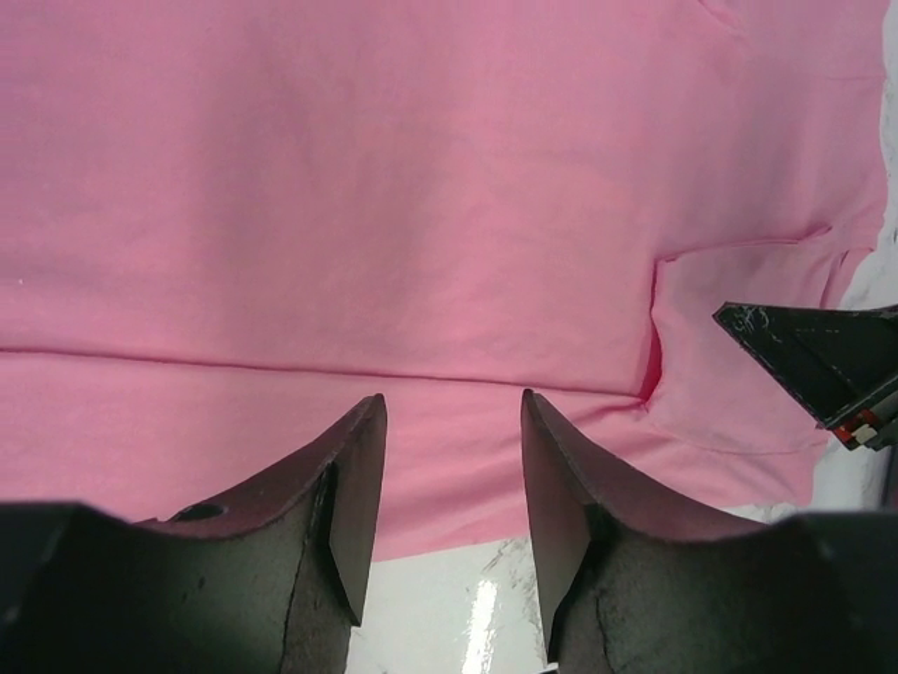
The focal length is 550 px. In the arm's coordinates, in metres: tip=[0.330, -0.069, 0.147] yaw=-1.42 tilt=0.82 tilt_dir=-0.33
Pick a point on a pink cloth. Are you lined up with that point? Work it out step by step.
Pink cloth: at (285, 209)
Spot straight below the gripper: (330, 333)
Offset right in the image ~ -0.018 m
Offset up in the image ~ 0.058 m
Image right, in the arm's axes = (cos(yaw), sin(yaw)) = (cos(-1.42), sin(-1.42)) = (0.150, -0.989)
Image up, in the arm's axes = (-sin(yaw), cos(yaw)) = (0.989, 0.150)
Move = offset right * image right + offset up * image up = -0.018 * (0.150, -0.989) + 0.058 * (0.989, 0.150) = (0.055, 0.027) m
Target = tip + move = (0.330, -0.069) + (0.055, 0.027) = (0.385, -0.042) m
Distance to move = sqrt(0.055**2 + 0.027**2) = 0.061 m
Lined up (within 0.02 m)? 0.061 >= 0.02, so no
